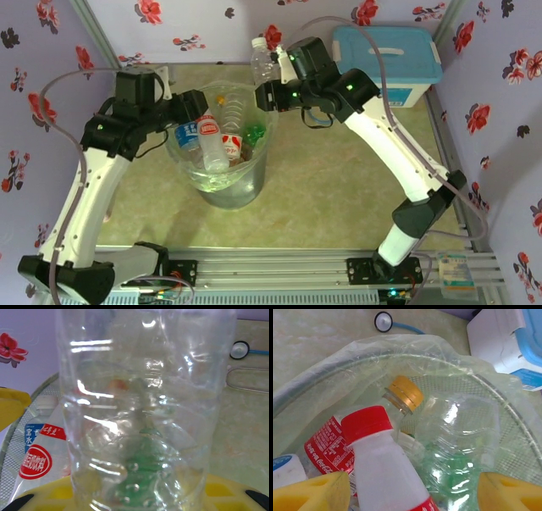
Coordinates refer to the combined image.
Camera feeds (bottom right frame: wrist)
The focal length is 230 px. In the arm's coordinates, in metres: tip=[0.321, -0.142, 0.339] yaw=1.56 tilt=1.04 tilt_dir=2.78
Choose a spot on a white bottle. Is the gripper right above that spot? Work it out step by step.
White bottle: at (381, 473)
Where the gripper would land: (377, 476)
Gap right in the image ≈ 0.002 m
Gap up in the image ≈ 0.002 m
Image right, in the arm's axes = (cos(yaw), sin(yaw)) = (cos(1.56), sin(1.56)) = (0.011, 1.000)
Image up, in the arm's axes = (-sin(yaw), cos(yaw)) = (-1.000, 0.011)
Move = gap right × image right + gap up × image up = 0.002 × (0.011, 1.000) + 0.002 × (-1.000, 0.011) = (-0.002, 0.002) m
Target = tip + move = (0.321, -0.142) + (-0.002, 0.002) = (0.319, -0.140) m
Length of the move = √((-0.002)² + 0.002²) = 0.003 m
Lined up (within 0.02 m)? 0.003 < 0.02, so yes
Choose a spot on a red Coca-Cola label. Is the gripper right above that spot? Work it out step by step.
Red Coca-Cola label: at (329, 447)
Where the gripper would land: (377, 476)
Gap right in the image ≈ -0.020 m
Gap up in the image ≈ 0.021 m
Image right, in the arm's axes = (cos(yaw), sin(yaw)) = (cos(1.56), sin(1.56)) = (0.011, 1.000)
Image up, in the arm's axes = (-sin(yaw), cos(yaw)) = (-1.000, 0.011)
Move = gap right × image right + gap up × image up = -0.020 × (0.011, 1.000) + 0.021 × (-1.000, 0.011) = (-0.021, -0.020) m
Target = tip + move = (0.321, -0.142) + (-0.021, -0.020) = (0.300, -0.162) m
Length of the move = √((-0.021)² + (-0.020)²) = 0.029 m
Lined up (within 0.02 m)? 0.029 ≥ 0.02, so no
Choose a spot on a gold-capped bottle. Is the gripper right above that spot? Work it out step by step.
Gold-capped bottle: at (405, 393)
Where the gripper would land: (377, 476)
Gap right in the image ≈ 0.028 m
Gap up in the image ≈ 0.068 m
Image right, in the arm's axes = (cos(yaw), sin(yaw)) = (cos(1.56), sin(1.56)) = (0.011, 1.000)
Image up, in the arm's axes = (-sin(yaw), cos(yaw)) = (-1.000, 0.011)
Move = gap right × image right + gap up × image up = 0.028 × (0.011, 1.000) + 0.068 × (-1.000, 0.011) = (-0.068, 0.029) m
Target = tip + move = (0.321, -0.142) + (-0.068, 0.029) = (0.253, -0.113) m
Length of the move = √((-0.068)² + 0.029²) = 0.074 m
Lined up (within 0.02 m)? 0.074 ≥ 0.02, so no
